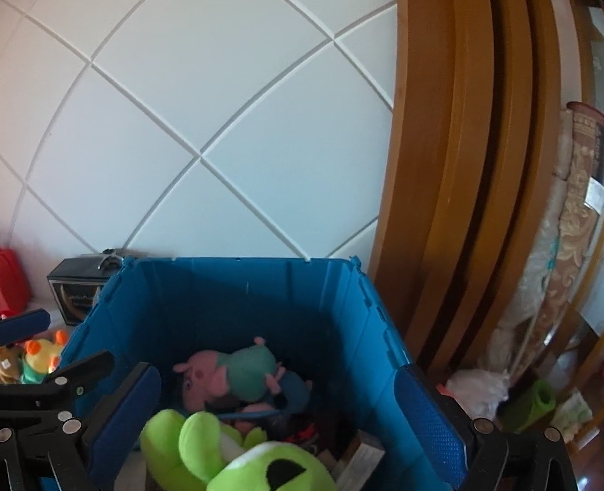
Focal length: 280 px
The surface at 447,85 closer than 700 mm to the lens?
1. No
2. Yes

2

The surface at 389,328 closer than 100 mm to the lens?
1. No
2. Yes

1

The surface at 247,325 closer than 300 mm to the lens?
1. No
2. Yes

1

The surface at 155,188 closer than 1000 mm to the lens?
1. No
2. Yes

2

